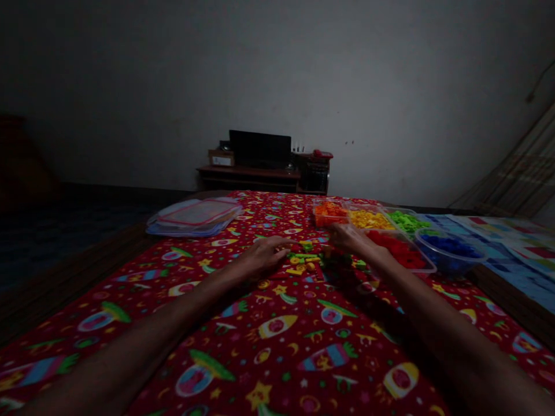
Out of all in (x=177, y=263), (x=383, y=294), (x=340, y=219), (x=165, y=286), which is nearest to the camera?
(x=383, y=294)

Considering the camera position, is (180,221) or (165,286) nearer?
(165,286)

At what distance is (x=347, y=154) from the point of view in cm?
180.6

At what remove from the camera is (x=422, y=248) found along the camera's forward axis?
0.340 m

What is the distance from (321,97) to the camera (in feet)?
5.323

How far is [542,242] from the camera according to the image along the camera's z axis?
0.866 meters

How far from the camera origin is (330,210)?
21.02 inches

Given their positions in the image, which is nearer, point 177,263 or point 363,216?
point 177,263

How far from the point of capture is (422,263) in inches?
12.33

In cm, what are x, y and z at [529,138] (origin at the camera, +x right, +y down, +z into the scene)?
(229.2, -87.5, 118.8)

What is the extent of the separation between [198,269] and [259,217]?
0.270m

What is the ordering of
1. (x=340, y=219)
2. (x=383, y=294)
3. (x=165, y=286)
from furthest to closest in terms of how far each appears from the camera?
(x=340, y=219)
(x=165, y=286)
(x=383, y=294)

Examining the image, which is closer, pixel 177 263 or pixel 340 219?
pixel 177 263

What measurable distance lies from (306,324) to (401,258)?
0.804ft

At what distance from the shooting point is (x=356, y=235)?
1.010ft

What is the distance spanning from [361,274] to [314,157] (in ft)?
4.963

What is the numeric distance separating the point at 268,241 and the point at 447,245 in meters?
0.404

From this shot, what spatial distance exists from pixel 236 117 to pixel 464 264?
1.977m

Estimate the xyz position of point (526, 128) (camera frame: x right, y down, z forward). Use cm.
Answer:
(222.3, -97.4, 117.3)

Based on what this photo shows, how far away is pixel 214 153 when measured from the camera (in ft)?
5.463

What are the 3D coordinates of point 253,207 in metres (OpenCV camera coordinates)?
(-0.076, -0.002, 0.694)

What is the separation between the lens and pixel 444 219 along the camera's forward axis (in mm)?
1181

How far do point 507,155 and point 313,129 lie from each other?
2.081 meters
